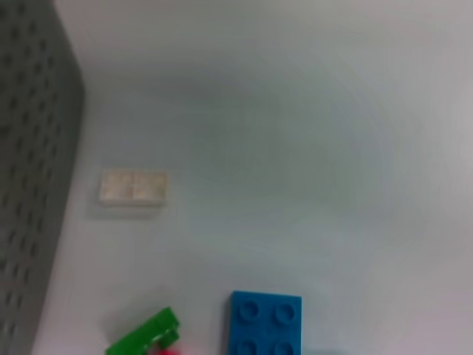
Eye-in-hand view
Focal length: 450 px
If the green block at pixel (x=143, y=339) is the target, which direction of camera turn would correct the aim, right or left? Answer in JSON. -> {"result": "left"}
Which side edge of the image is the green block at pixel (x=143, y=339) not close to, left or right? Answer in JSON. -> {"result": "right"}
